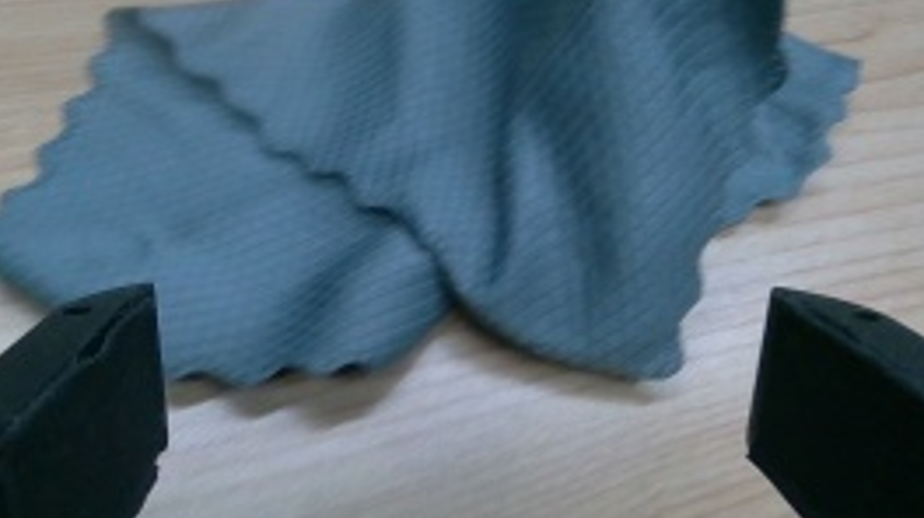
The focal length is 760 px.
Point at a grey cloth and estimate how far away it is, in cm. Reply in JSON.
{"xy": [474, 127], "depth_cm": 16.1}
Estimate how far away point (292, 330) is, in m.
0.136
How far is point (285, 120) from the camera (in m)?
0.166
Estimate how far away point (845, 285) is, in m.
0.161
